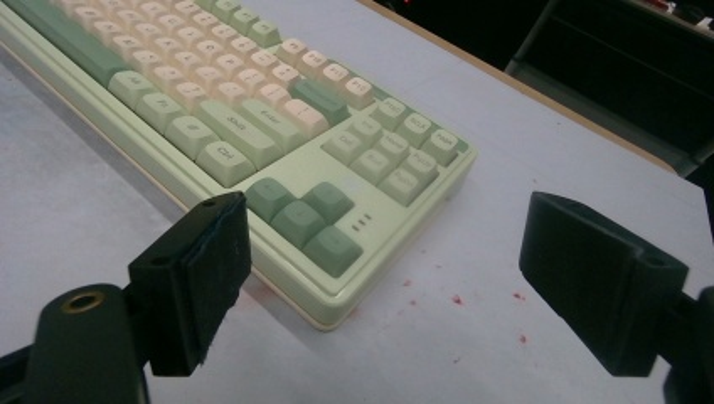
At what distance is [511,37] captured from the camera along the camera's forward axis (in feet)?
5.004

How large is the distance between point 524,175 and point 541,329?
0.141m

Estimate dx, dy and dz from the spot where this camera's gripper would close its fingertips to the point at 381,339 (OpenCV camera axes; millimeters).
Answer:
(2, 54, 49)

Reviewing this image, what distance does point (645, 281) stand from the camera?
0.216 feet

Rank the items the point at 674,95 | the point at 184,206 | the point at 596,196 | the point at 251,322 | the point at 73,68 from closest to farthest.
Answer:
the point at 251,322, the point at 184,206, the point at 73,68, the point at 596,196, the point at 674,95

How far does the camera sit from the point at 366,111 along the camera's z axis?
233 mm

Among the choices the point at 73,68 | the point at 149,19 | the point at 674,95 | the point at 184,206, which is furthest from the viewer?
the point at 674,95

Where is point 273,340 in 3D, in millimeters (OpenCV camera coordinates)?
(-33, 56, 147)

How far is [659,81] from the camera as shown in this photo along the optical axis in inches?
51.97

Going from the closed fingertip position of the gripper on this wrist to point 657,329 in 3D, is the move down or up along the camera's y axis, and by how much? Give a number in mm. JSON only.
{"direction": "down", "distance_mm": 17}

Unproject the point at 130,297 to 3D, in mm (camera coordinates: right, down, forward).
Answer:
(-40, 17, 65)

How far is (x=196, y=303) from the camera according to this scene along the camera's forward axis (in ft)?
0.223

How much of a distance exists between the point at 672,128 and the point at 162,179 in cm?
176.7

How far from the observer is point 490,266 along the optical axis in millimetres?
213

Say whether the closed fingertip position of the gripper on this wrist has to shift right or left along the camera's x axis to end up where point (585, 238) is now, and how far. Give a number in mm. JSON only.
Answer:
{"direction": "right", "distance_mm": 40}

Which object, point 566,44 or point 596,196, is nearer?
point 596,196

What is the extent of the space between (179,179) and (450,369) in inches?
5.83

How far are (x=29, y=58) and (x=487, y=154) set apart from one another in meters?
0.309

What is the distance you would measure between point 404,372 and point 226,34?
0.748ft

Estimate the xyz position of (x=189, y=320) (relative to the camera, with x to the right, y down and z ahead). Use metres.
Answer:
(-0.031, 0.022, 0.068)

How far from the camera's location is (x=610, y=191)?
12.60 inches

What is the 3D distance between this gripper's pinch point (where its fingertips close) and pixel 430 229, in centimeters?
11.3

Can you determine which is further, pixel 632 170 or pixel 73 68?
pixel 632 170

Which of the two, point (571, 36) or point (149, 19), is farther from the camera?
point (571, 36)

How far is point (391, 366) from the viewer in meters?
0.154

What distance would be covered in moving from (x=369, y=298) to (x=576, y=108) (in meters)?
1.664

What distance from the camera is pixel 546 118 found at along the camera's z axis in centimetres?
38.7
